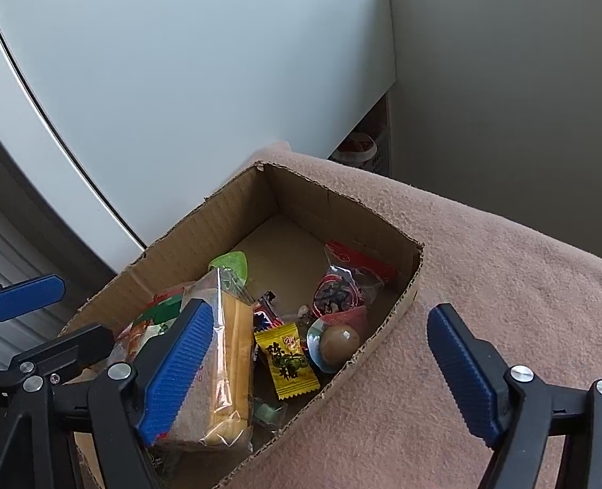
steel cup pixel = Not visible.
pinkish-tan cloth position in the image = (556, 308)
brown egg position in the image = (340, 343)
